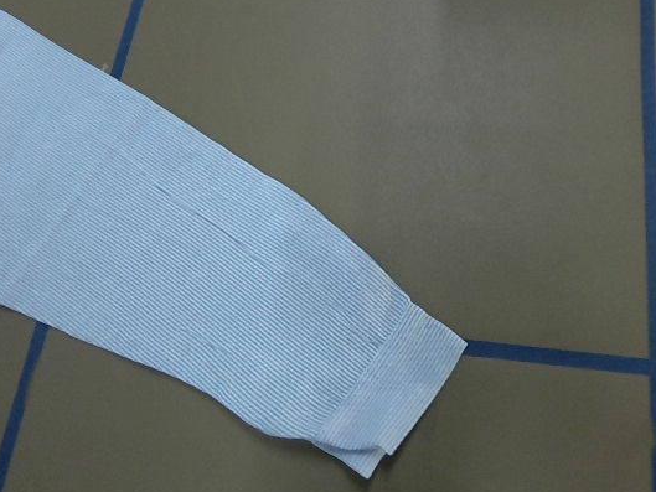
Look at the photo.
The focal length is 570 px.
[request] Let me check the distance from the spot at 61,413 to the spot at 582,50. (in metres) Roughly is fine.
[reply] 0.44 m.
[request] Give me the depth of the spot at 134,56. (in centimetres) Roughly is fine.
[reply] 46 cm.
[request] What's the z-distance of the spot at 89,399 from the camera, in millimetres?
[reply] 383 mm.
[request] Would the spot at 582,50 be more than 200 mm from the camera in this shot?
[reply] Yes.
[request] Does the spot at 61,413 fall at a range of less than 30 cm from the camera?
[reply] No.
